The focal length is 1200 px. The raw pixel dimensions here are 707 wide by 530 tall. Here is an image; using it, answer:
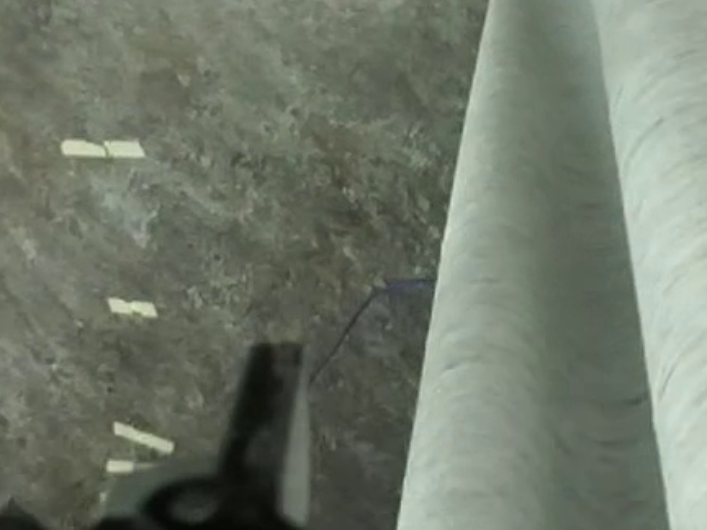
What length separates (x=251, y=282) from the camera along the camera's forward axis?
6.335ft

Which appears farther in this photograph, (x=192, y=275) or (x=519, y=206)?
(x=192, y=275)

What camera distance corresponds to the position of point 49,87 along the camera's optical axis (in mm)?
1828

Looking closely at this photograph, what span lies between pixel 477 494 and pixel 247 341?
147.2cm

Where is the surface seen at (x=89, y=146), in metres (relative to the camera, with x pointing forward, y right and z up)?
(1.865, -0.408, 0.184)

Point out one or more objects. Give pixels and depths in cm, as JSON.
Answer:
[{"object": "floor", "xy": [257, 46], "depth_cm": 172.2}]

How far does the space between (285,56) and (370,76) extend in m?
0.13

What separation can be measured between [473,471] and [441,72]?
119.4 centimetres

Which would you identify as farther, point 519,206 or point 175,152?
point 175,152

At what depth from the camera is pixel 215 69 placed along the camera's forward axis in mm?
1754

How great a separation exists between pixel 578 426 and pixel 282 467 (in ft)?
1.68

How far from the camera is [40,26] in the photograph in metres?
1.78

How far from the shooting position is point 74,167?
1.89 m

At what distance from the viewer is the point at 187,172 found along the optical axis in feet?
6.08

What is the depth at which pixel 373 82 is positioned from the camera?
1.71 metres

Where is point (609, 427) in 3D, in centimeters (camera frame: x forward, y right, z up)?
(63.5, 13.6, -8.6)

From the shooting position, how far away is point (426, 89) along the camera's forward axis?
1704 millimetres
